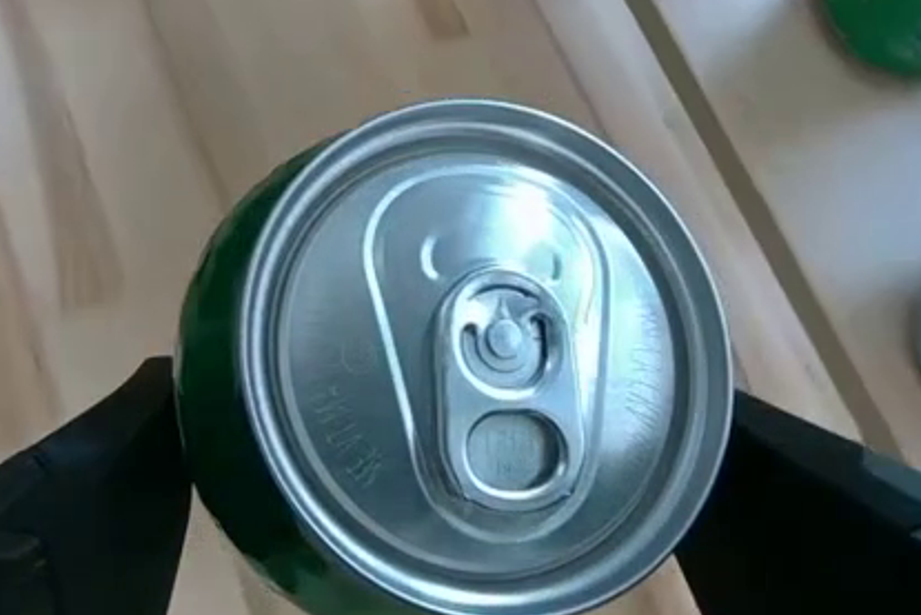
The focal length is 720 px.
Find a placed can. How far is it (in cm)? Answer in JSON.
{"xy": [456, 387], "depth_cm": 7.0}
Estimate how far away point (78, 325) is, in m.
0.328
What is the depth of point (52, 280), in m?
0.332
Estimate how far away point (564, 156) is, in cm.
8.0
